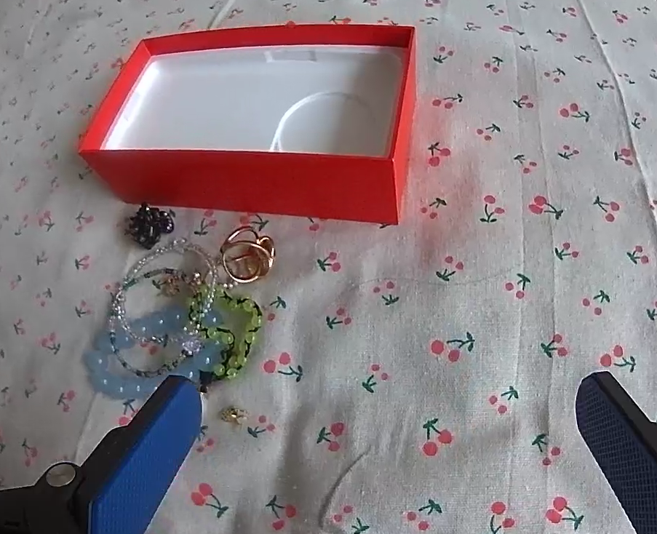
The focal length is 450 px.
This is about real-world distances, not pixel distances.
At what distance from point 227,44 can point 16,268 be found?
20.7 centimetres

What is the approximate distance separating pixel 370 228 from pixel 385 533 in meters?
0.145

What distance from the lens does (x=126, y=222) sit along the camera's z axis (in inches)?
10.18

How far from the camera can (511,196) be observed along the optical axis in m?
0.215

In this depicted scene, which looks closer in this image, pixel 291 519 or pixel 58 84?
pixel 291 519

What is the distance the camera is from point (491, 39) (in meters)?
0.254

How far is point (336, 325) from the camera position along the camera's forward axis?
0.676 feet

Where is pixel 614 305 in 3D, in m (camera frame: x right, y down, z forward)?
(0.133, 0.019, 0.179)

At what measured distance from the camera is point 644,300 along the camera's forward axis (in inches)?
6.94

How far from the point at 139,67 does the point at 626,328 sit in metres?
0.314

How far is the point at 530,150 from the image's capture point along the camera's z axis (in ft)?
0.743

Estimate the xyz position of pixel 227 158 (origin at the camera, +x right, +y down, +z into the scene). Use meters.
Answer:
(-0.047, -0.048, 0.197)

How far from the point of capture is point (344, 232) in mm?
228

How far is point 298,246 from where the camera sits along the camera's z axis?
229mm

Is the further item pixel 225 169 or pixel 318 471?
pixel 225 169

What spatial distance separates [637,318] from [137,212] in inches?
10.68

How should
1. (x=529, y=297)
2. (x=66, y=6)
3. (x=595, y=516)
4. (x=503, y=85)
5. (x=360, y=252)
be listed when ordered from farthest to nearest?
(x=66, y=6) → (x=503, y=85) → (x=360, y=252) → (x=529, y=297) → (x=595, y=516)

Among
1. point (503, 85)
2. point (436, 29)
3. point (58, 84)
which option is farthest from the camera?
point (58, 84)

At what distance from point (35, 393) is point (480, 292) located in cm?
25.7

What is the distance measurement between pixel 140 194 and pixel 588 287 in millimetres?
250

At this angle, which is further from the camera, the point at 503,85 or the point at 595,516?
the point at 503,85

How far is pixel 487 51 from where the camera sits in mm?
250

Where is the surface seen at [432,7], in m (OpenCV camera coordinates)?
(0.071, -0.191, 0.284)
